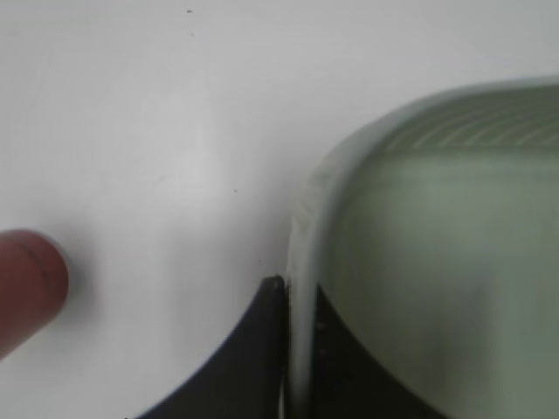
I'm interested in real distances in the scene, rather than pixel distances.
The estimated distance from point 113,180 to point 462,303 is 20.0 centimeters.
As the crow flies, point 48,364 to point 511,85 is 31.2 centimeters.
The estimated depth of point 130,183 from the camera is 25.2 centimeters.
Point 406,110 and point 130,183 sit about 16.3 centimeters from each other.
